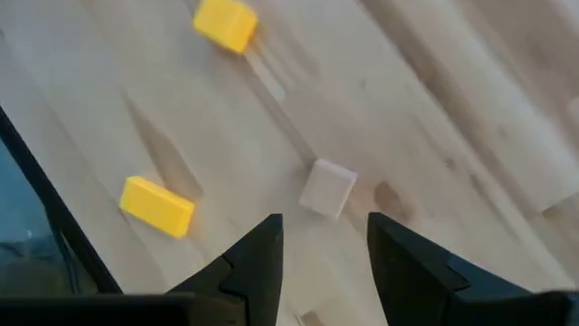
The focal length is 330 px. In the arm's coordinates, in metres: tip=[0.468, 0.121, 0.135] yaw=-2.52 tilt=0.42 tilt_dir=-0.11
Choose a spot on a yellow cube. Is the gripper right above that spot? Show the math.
Yellow cube: pixel (225, 17)
Where the gripper would land: (370, 181)
Error right in the picture ≈ -0.095 m
Error up in the picture ≈ 0.113 m
Picture right, in the arm's axes = (cos(yaw), sin(yaw)) = (cos(-2.52), sin(-2.52)) = (-0.813, -0.582)
Picture up, in the arm's axes = (-sin(yaw), cos(yaw)) = (0.582, -0.813)
Move = error right × picture right + error up × picture up = -0.095 × (-0.813, -0.582) + 0.113 × (0.582, -0.813) = (0.143, -0.037) m
Goal = tip + move = (0.468, 0.121) + (0.143, -0.037) = (0.611, 0.084) m
Length of the move = √(0.143² + (-0.037)²) = 0.148 m
Lined up (within 0.02 m)? 0.148 ≥ 0.02, so no
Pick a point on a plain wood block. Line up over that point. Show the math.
Plain wood block: pixel (330, 182)
Where the gripper would land: (370, 181)
Error right in the picture ≈ -0.028 m
Error up in the picture ≈ -0.002 m
Picture right, in the arm's axes = (cos(yaw), sin(yaw)) = (cos(-2.52), sin(-2.52)) = (-0.813, -0.582)
Picture up, in the arm's axes = (-sin(yaw), cos(yaw)) = (0.582, -0.813)
Move = error right × picture right + error up × picture up = -0.028 × (-0.813, -0.582) + (-0.002) × (0.582, -0.813) = (0.022, 0.018) m
Goal = tip + move = (0.468, 0.121) + (0.022, 0.018) = (0.490, 0.139) m
Length of the move = √(0.022² + 0.018²) = 0.028 m
Lined up to begin with (within 0.02 m)? 0.028 ≥ 0.02, so no
